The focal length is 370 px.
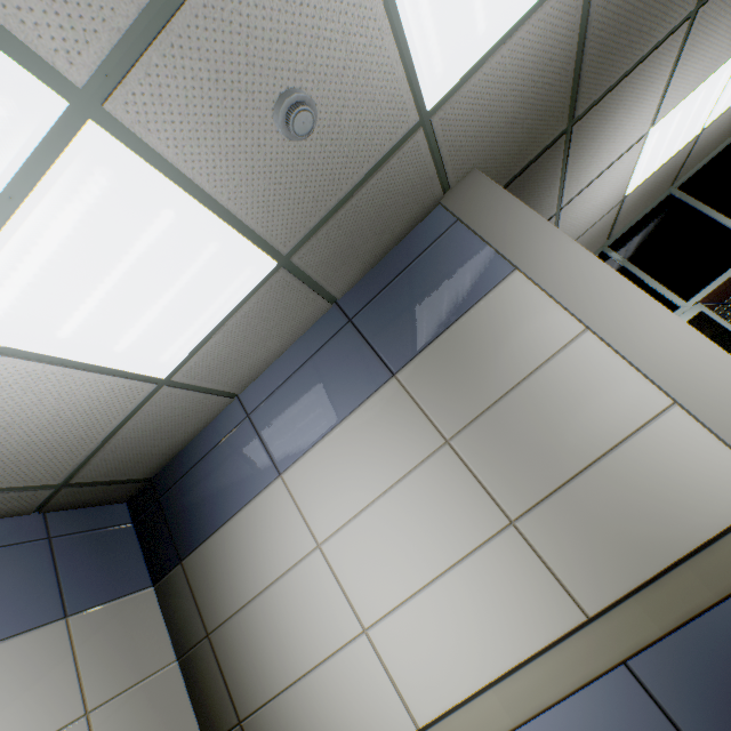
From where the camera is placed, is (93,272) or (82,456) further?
(82,456)

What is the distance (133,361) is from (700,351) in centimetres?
273

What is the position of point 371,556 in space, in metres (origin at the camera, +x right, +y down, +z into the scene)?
(0.04, 1.08, 2.05)

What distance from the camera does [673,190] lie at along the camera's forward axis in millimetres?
4824

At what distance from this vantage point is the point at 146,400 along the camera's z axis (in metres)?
2.18

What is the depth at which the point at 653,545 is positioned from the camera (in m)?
1.59

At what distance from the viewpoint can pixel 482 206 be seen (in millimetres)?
2219

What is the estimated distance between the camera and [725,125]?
429cm

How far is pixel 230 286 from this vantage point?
189cm

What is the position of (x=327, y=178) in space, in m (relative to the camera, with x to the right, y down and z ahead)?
(-0.18, -0.89, 1.74)

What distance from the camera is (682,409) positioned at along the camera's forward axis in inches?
65.1

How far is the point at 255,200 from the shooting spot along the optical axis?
1.62m

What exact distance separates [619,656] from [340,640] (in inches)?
52.4

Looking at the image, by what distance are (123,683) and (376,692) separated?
1474mm

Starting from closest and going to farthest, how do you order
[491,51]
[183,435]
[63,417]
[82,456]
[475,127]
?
[491,51], [63,417], [475,127], [82,456], [183,435]

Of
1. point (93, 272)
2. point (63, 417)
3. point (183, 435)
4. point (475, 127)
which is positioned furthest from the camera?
point (183, 435)

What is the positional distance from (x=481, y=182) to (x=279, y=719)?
11.0ft

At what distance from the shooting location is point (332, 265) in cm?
222

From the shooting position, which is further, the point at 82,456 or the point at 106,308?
the point at 82,456

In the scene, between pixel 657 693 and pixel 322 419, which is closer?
pixel 657 693

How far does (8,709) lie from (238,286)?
2281mm

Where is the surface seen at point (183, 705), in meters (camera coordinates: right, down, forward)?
(-1.13, 2.10, 2.26)

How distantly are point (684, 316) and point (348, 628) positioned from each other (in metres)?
5.01
